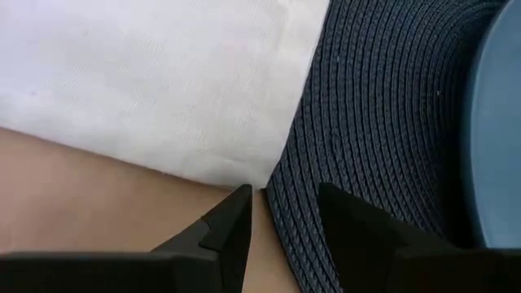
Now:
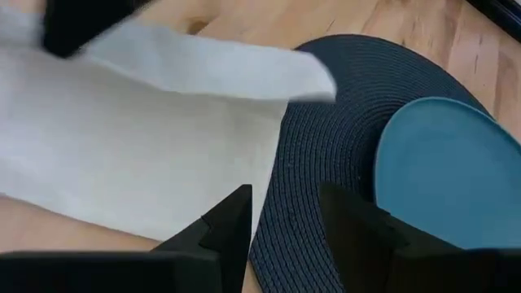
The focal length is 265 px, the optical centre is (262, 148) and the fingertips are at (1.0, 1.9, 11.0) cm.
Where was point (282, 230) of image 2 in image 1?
[320, 160]
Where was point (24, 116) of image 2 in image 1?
out of view
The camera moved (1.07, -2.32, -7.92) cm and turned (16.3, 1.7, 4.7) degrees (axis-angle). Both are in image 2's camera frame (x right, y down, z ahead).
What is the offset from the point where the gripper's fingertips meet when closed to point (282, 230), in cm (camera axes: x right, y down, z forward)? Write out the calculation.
In image 1: (320, 160)
Lens distortion: small
Without the rotation = (320, 160) rotated by (-16.3, -1.7, -4.7) degrees = (319, 233)
Shift in x = 319 - 282 = 37 px
Pixels from centre = 319 - 262 = 57 px
Depth = (focal length * move right - pixels from centre * move ahead) / shift = (265 * 1.07 - 57 * (-7.92)) / 37 = (283.55 - (-451.44)) / 37 = 734.99 / 37 = 19.9 cm
Right of the camera = (x - centre x) * depth / focal length = (282 - 262) * 19.9 / 265 = 1.5 cm
Down from the camera = (y - centre y) * depth / focal length = (230 - 148) * 19.9 / 265 = 6.2 cm
Offset = (right, down, depth) - fingertips = (1.5, 6.2, 19.9) - (1.0, 1.9, 11.0) = (0.5, 4.3, 8.9) cm
Between the fingers? no
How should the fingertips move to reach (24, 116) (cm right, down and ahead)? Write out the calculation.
In image 1: out of view, so can't triangulate
Depth ≈ 17.5 cm
Right of the camera ≈ -16.0 cm
Down from the camera ≈ -2.2 cm
Offset = (right, down, depth) - fingertips = (-16.0, -2.2, 17.5) - (1.0, 1.9, 11.0) = (-17.0, -4.1, 6.5) cm
Between the fingers? no
